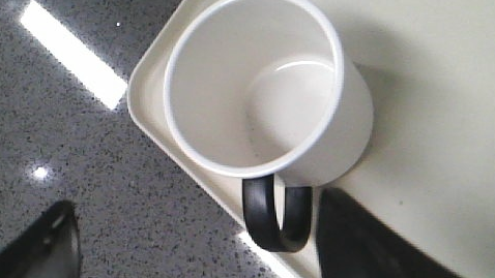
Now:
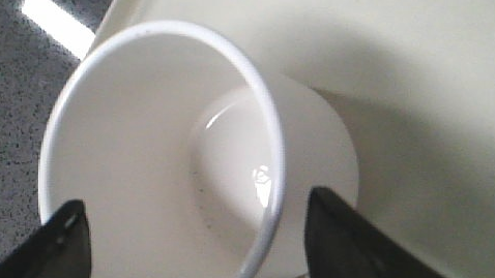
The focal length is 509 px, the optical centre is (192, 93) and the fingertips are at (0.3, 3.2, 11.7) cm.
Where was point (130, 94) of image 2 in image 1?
[223, 43]
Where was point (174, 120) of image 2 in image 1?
[241, 72]
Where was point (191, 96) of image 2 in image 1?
[256, 56]
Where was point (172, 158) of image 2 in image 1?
[235, 101]
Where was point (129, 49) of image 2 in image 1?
[234, 8]
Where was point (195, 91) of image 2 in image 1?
[259, 53]
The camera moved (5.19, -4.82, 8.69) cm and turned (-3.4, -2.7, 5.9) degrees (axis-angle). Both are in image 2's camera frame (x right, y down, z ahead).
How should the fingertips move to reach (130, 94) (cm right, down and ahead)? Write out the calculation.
Same point in image 1: (223, 43)
Lens distortion: small
With the camera's turn undone = (223, 43) rotated by (3.4, 2.7, -5.9) degrees = (241, 8)
Parallax in x = 241 - 130 = 111 px
Pixels from centre = 241 - 192 = 49 px
Depth = (focal length × move right - pixels from centre × move ahead) / parallax = (509 × 5.19 - 49 × 8.69) / 111 = (2641.71 - 425.81) / 111 = 2215.9 / 111 = 20.0 cm
Right of the camera = (x - centre x) × depth / focal length = (130 - 192) × 20.0 / 509 = -2.4 cm
Down from the camera = (y - centre y) × depth / focal length = (94 - 93) × 20.0 / 509 = 0.0 cm
Offset = (right, down, depth) - fingertips = (-2.4, 0.0, 20.0) - (0.3, 3.2, 11.7) = (-2.7, -3.2, 8.3) cm
Is that point where the fingertips would close? no
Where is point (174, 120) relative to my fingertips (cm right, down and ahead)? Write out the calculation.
Same point in image 1: (241, 72)
Lens distortion: small
With the camera's turn undone = (241, 72) rotated by (3.4, 2.7, -5.9) degrees = (262, 35)
Parallax in x = 262 - 174 = 88 px
Pixels from centre = 262 - 192 = 70 px
Depth = (focal length × move right - pixels from centre × move ahead) / parallax = (509 × 5.19 - 70 × 8.69) / 88 = (2641.71 - 608.3) / 88 = 2033.41 / 88 = 23.1 cm
Right of the camera = (x - centre x) × depth / focal length = (174 - 192) × 23.1 / 509 = -0.8 cm
Down from the camera = (y - centre y) × depth / focal length = (120 - 93) × 23.1 / 509 = 1.2 cm
Offset = (right, down, depth) - fingertips = (-0.8, 1.2, 23.1) - (0.3, 3.2, 11.7) = (-1.1, -2.0, 11.4) cm
Is that point where the fingertips would close? no
